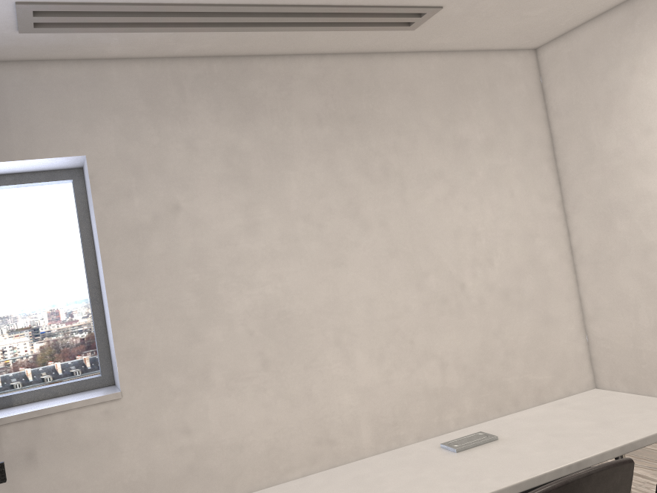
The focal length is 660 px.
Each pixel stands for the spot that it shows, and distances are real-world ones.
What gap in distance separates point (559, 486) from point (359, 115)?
3.60 m

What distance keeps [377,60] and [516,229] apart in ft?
5.55

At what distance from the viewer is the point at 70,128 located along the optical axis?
392cm

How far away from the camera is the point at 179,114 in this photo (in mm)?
4183

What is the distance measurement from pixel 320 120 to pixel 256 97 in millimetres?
479

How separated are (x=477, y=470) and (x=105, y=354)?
9.62 ft

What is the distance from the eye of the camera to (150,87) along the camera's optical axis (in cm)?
413

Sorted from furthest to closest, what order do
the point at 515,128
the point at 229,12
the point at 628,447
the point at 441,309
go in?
the point at 515,128
the point at 441,309
the point at 229,12
the point at 628,447

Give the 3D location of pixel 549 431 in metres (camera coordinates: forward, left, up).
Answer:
(2.26, -0.76, -0.63)

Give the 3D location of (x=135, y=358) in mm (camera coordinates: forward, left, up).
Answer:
(3956, 1156, -672)

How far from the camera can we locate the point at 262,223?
171 inches

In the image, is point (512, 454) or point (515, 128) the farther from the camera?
point (515, 128)

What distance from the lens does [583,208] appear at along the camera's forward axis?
516cm

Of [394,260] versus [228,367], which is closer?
[228,367]

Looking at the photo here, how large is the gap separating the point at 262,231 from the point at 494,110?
2.15 meters

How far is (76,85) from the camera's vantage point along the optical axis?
156 inches

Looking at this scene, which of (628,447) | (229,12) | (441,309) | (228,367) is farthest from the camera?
(441,309)

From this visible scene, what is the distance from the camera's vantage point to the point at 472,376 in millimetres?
4863

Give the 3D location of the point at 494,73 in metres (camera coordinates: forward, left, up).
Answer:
(5.19, -1.32, 1.37)

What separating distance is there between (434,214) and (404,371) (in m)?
1.16

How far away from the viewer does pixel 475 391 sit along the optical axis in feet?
15.9

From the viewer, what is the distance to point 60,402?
389cm

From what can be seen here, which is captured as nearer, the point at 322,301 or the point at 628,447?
the point at 628,447
